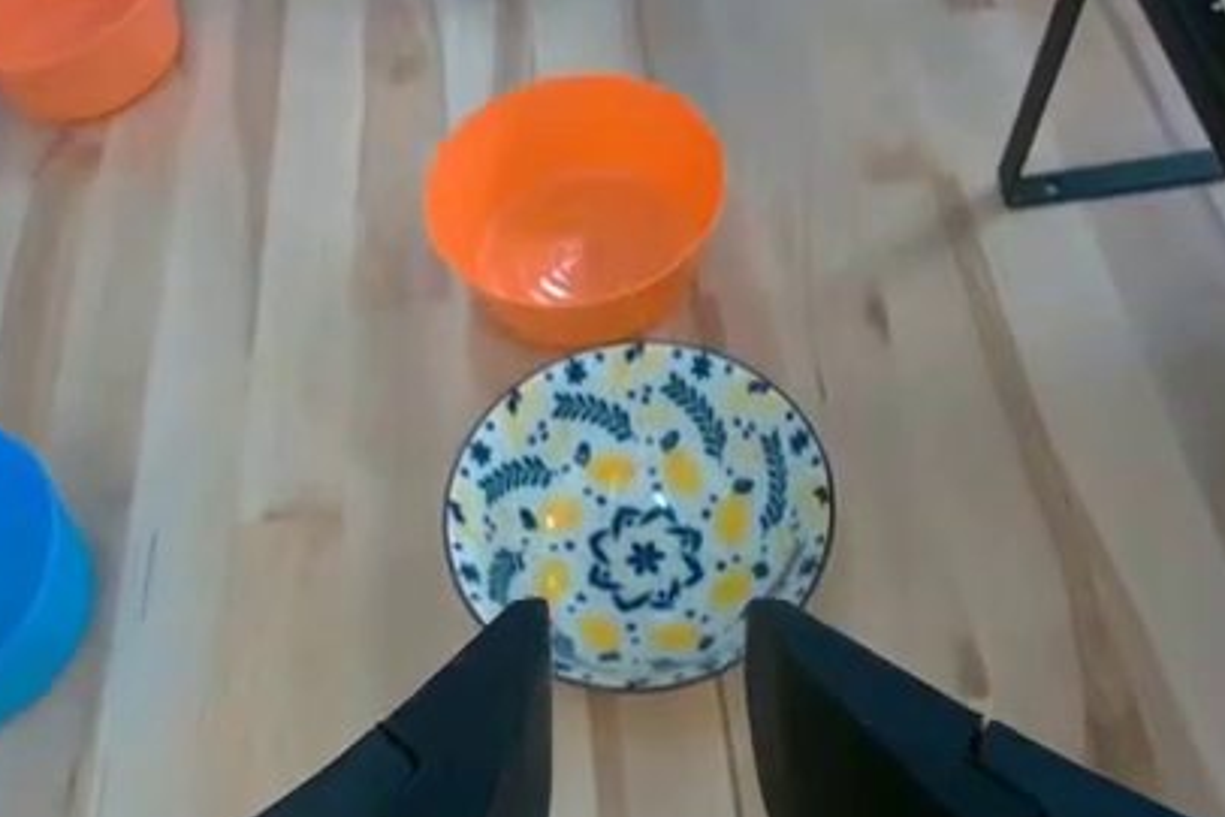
How far apart are the patterned bowl at column 638, row 480 and the orange bowl at column 55, row 19 in real space, point to point in centimeters? Leave out the unit.
=> 42.7
To pick up the patterned bowl at column 638, row 480, how wide is it across in centimeters? Leave out the unit.
=> 12.1
From this vantage point, how far off is the patterned bowl at column 638, row 480 in centimeters? Leave out the unit.
=> 35.4
